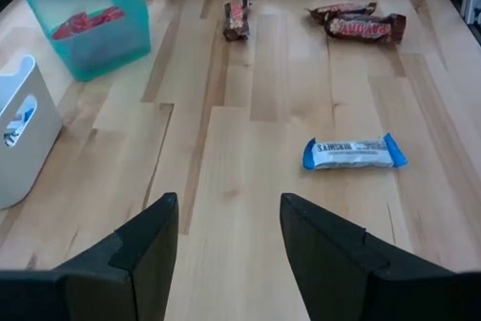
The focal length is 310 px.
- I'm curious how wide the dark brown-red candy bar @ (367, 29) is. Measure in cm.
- Somewhere near 3.2 cm.
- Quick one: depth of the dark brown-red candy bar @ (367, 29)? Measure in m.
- 0.388 m or so.
